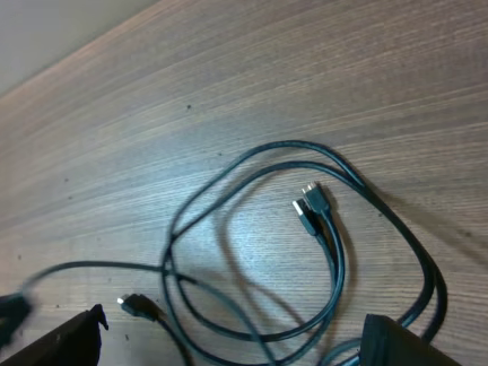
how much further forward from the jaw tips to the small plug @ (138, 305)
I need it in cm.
23.6 centimetres

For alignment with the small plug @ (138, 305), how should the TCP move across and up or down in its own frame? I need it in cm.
left by 10.6 centimetres; down by 19.6 centimetres

